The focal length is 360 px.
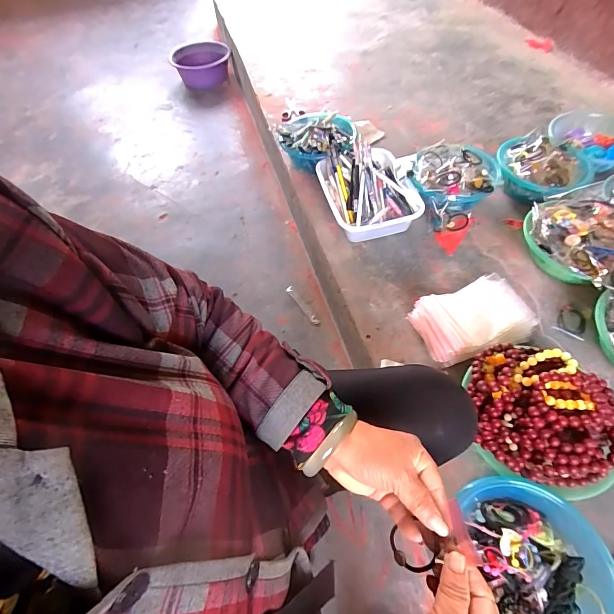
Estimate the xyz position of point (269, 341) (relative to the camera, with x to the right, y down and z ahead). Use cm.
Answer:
(-3.9, 3.7, 38.1)

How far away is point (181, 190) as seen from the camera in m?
1.378

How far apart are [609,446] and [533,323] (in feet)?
0.818

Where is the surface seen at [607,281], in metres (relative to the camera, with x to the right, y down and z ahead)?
(0.586, -0.050, 0.699)

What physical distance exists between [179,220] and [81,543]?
125.8 cm

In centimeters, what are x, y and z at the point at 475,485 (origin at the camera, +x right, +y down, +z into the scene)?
(24.8, 26.3, 53.0)

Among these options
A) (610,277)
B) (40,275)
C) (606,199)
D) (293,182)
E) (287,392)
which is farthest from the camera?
(293,182)

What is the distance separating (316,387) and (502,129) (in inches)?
46.73

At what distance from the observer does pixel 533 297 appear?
77.8 centimetres

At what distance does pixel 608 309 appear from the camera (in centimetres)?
67.4

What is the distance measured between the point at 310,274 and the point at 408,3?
166.4 cm

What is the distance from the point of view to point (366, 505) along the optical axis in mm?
748

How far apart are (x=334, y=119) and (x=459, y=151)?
1.226ft

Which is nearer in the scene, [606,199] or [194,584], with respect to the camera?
[194,584]

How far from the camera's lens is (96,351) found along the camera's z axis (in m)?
0.208

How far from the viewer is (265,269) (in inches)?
42.39

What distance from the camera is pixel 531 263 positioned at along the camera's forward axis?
2.716ft

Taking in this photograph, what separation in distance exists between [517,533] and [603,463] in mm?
157

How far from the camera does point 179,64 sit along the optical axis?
73.88 inches

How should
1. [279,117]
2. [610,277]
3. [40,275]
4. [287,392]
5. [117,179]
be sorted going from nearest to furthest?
[40,275] < [287,392] < [610,277] < [279,117] < [117,179]

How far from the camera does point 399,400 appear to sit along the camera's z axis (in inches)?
18.25

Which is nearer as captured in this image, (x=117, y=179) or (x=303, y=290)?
(x=303, y=290)
